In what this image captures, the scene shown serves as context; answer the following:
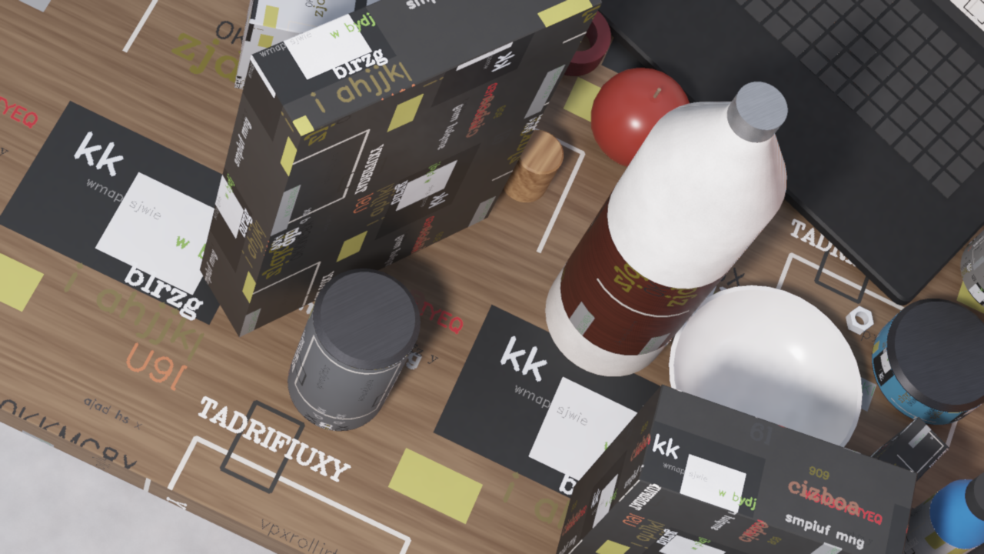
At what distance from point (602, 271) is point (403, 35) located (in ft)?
0.789

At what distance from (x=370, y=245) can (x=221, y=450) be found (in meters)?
0.163

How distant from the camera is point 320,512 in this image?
1293 millimetres

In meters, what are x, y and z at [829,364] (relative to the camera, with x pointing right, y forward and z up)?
(0.234, 1.398, -0.060)

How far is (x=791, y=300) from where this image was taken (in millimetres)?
1396

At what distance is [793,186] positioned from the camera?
57.37 inches

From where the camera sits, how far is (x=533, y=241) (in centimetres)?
140.5

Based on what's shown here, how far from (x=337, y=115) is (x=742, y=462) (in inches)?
12.05

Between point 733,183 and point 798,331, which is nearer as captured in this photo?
point 733,183

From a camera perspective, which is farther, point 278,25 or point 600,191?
point 600,191

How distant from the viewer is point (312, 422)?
1310mm

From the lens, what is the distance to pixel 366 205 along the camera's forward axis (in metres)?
1.232

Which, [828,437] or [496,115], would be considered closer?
[496,115]

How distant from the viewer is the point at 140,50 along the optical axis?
1395 mm

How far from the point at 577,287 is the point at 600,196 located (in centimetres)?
13.6

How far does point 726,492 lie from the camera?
1.145m

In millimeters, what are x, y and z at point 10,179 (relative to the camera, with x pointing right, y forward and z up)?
(-318, 1335, 64)
